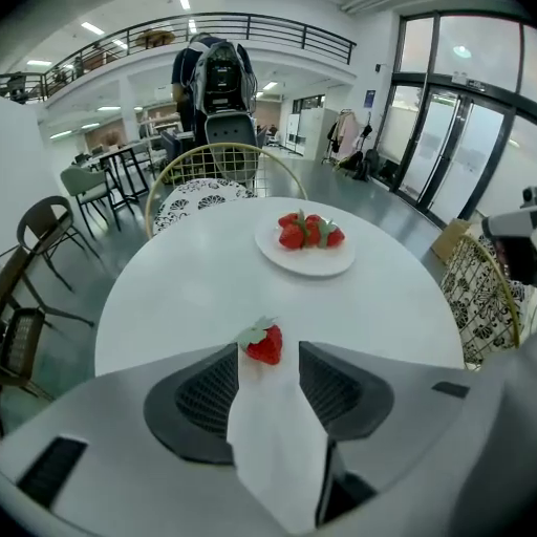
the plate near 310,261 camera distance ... 20.1 cm
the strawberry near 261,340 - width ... 3.0 cm
